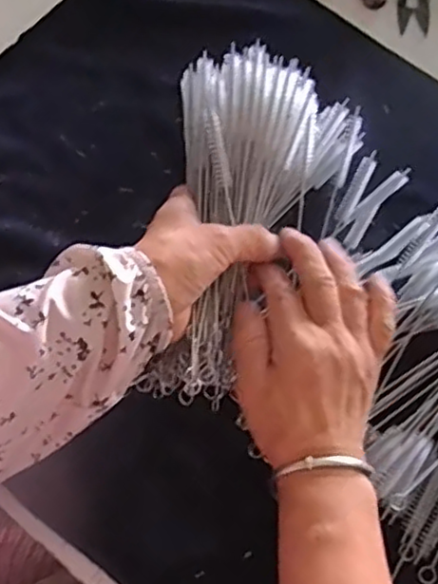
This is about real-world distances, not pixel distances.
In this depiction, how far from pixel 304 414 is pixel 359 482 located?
0.155 feet

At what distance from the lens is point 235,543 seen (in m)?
0.421

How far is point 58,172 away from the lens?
0.520 meters

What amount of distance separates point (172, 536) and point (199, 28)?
0.403 metres

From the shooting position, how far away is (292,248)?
0.415 metres

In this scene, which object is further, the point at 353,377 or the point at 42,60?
the point at 42,60

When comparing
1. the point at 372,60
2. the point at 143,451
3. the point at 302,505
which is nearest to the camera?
the point at 302,505

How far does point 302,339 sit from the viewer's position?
0.382 meters

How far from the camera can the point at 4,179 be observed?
0.513m

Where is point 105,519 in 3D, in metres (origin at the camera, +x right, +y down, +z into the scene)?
(-0.074, 0.150, 0.443)

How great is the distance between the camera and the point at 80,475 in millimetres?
454

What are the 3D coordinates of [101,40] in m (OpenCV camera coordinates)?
(-0.098, -0.208, 0.564)

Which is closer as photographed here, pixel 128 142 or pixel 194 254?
pixel 194 254

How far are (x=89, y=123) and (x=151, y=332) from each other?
23.7 cm

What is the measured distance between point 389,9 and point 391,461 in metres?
0.394

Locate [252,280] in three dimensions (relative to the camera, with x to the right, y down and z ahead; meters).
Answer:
(0.020, -0.007, 0.425)

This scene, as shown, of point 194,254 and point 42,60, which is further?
point 42,60

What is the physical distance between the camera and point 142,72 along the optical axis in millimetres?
554

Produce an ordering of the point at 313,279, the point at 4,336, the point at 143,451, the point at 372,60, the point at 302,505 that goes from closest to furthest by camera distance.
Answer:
the point at 4,336
the point at 302,505
the point at 313,279
the point at 143,451
the point at 372,60

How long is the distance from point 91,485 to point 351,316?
0.204m

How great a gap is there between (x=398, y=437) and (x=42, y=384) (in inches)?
9.08

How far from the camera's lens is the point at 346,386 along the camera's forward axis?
1.284 ft

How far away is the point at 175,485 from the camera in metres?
0.447
